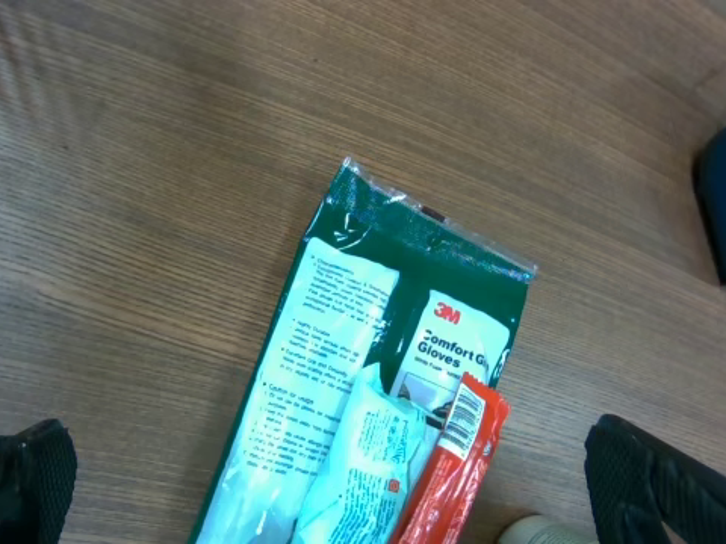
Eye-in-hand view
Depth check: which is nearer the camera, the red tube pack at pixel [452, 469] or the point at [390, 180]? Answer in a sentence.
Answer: Measured from the camera, the closer of the red tube pack at pixel [452, 469] and the point at [390, 180] is the red tube pack at pixel [452, 469].
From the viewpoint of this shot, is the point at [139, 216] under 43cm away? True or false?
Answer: True.
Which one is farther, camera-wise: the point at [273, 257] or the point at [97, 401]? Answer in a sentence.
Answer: Between the point at [273, 257] and the point at [97, 401], the one lying at greater depth is the point at [273, 257].
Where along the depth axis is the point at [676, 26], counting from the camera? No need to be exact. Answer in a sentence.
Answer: Looking through the camera, the point at [676, 26] is about 41cm away.
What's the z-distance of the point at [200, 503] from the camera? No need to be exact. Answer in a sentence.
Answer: Seen from the camera, the point at [200, 503] lies at a depth of 23cm.
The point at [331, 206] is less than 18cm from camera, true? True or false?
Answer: False.
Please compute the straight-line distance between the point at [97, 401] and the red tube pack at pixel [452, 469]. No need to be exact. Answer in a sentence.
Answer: The distance from the point at [97, 401] to the red tube pack at pixel [452, 469] is 16cm.
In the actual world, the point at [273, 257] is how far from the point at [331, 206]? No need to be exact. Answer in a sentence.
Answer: The vector from the point at [273, 257] to the point at [331, 206] has a length of 4cm.
